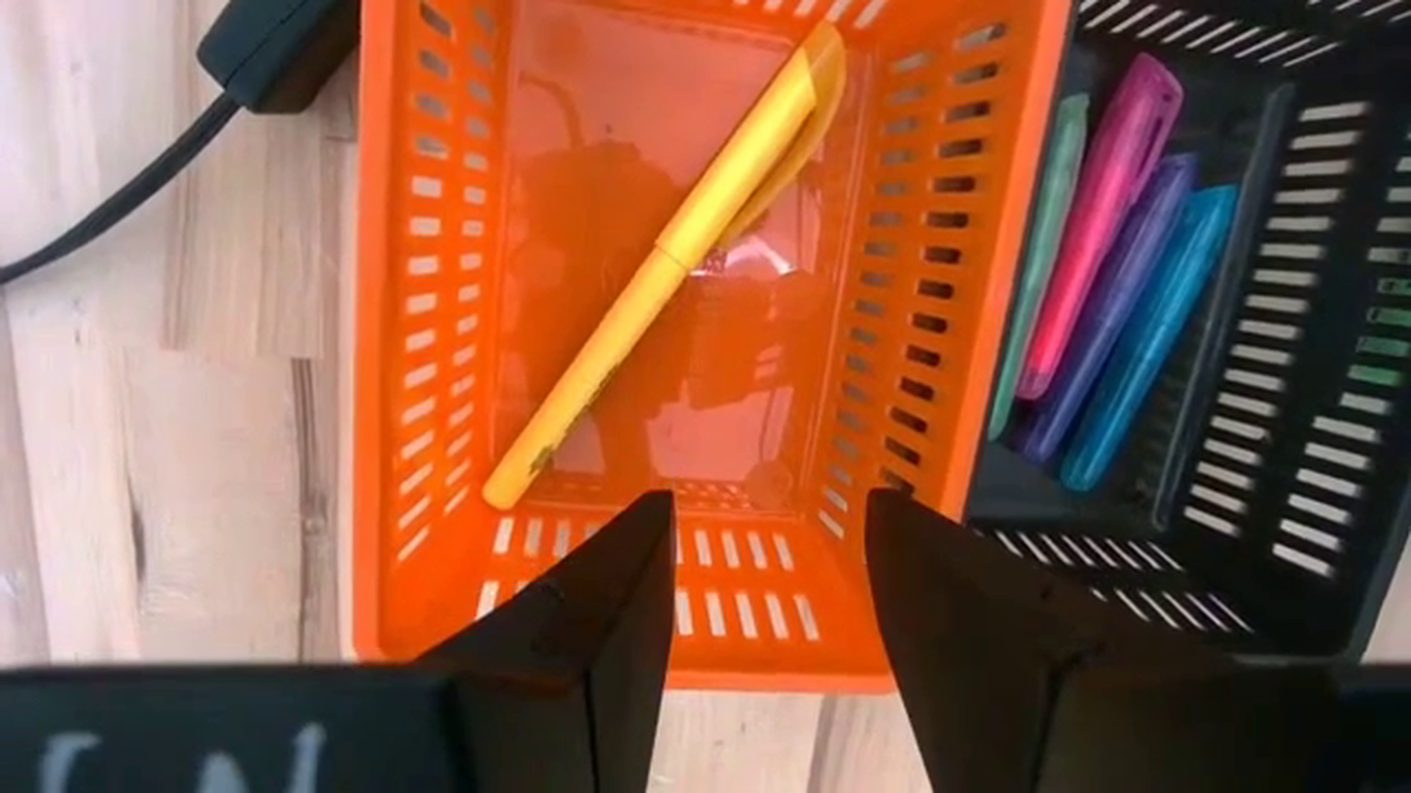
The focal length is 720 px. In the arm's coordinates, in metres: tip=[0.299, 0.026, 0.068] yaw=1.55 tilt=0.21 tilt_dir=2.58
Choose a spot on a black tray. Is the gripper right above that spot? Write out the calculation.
Black tray: pixel (1301, 331)
Spot straight below the gripper: (717, 426)
Gap right in the picture ≈ 0.150 m
Gap up in the picture ≈ 0.025 m
Picture right, in the arm's axes = (cos(yaw), sin(yaw)) = (cos(1.55), sin(1.55)) = (0.021, 1.000)
Picture up, in the arm's axes = (-sin(yaw), cos(yaw)) = (-1.000, 0.021)
Move = gap right * picture right + gap up * picture up = 0.150 * (0.021, 1.000) + 0.025 * (-1.000, 0.021) = (-0.022, 0.151) m
Target = tip + move = (0.299, 0.026) + (-0.022, 0.151) = (0.277, 0.177) m
Distance to move = sqrt((-0.022)^2 + 0.151^2) = 0.153 m
Lined up (within 0.02 m)? 0.153 >= 0.02, so no
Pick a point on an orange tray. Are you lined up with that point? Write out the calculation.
Orange tray: pixel (419, 351)
Spot straight below the gripper: (717, 426)
Gap right in the picture ≈ -0.061 m
Gap up in the picture ≈ 0.025 m
Picture right, in the arm's axes = (cos(yaw), sin(yaw)) = (cos(1.55), sin(1.55)) = (0.021, 1.000)
Picture up, in the arm's axes = (-sin(yaw), cos(yaw)) = (-1.000, 0.021)
Move = gap right * picture right + gap up * picture up = -0.061 * (0.021, 1.000) + 0.025 * (-1.000, 0.021) = (-0.026, -0.060) m
Target = tip + move = (0.299, 0.026) + (-0.026, -0.060) = (0.273, -0.034) m
Distance to move = sqrt((-0.026)^2 + (-0.060)^2) = 0.065 m
Lined up (within 0.02 m)? 0.065 >= 0.02, so no
